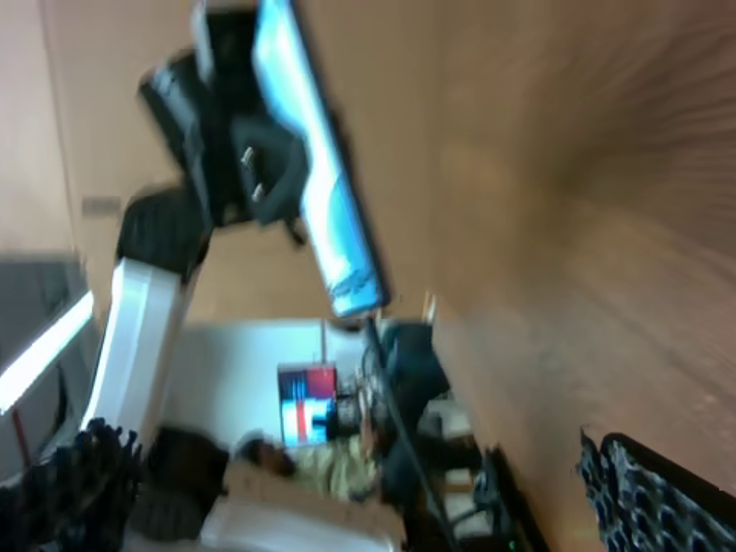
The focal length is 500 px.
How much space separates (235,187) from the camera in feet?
0.978

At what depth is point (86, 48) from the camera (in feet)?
2.615

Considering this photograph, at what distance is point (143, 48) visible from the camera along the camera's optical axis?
2.624 feet

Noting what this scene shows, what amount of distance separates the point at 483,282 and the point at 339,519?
350 millimetres

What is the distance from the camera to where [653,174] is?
328 mm

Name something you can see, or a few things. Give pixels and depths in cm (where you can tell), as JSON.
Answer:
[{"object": "phone", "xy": [327, 184], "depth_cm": 23.7}, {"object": "cable", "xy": [396, 414]}]

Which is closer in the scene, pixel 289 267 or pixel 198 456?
pixel 198 456

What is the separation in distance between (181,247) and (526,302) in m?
0.357

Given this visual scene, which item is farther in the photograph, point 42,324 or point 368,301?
point 42,324

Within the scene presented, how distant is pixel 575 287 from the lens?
435 millimetres

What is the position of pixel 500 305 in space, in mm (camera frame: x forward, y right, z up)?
(618, 166, -37)

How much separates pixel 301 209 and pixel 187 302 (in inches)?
7.63

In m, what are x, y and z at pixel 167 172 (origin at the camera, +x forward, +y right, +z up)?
(0.853, -0.344, 0.178)

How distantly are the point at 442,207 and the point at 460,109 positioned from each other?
0.181 m

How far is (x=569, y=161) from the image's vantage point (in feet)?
1.428

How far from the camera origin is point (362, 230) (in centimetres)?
22.6

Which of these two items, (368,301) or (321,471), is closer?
(368,301)

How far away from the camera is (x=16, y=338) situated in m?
2.886
